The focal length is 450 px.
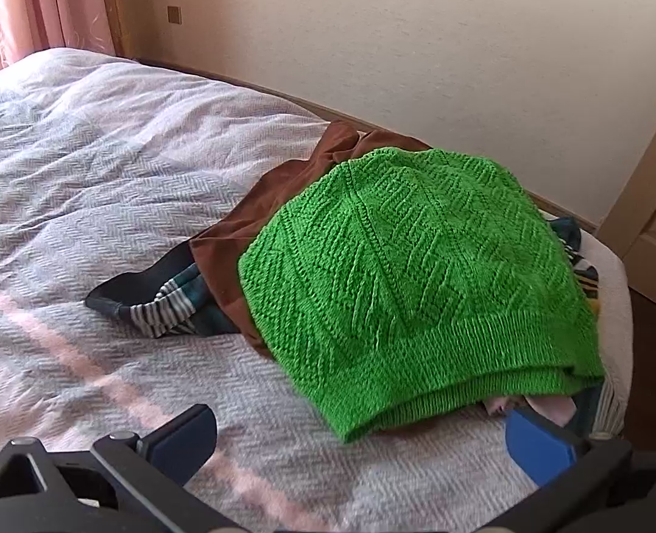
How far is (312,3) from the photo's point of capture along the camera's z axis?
1.34 m

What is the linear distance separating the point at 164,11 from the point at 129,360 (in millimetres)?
1755

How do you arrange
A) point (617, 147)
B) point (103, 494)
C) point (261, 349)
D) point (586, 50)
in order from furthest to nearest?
point (617, 147)
point (586, 50)
point (261, 349)
point (103, 494)

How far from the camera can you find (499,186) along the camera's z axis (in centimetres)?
55.0

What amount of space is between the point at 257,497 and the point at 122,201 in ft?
1.44

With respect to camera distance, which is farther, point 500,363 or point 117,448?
point 500,363

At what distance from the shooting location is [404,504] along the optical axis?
346 mm

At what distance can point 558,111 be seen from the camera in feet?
3.91

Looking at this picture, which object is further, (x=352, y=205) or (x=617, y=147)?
(x=617, y=147)

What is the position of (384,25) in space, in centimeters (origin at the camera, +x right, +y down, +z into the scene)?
(16.2, -76.0, 128.9)

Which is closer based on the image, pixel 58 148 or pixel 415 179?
pixel 415 179

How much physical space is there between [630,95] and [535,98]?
29.6 cm

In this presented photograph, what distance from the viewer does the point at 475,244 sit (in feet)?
1.39

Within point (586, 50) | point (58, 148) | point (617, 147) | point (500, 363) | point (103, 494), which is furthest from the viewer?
point (617, 147)

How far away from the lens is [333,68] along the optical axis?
1491mm

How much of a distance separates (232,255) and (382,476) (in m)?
0.27

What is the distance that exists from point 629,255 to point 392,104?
0.95 meters

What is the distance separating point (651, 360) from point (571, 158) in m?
0.71

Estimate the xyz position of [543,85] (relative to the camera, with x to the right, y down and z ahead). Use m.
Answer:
(0.619, -0.546, 1.162)

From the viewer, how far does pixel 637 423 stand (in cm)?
104.6

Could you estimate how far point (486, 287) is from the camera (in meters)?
0.39

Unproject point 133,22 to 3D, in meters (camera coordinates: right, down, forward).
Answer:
(-0.897, -1.117, 1.730)

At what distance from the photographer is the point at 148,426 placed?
38.8 centimetres
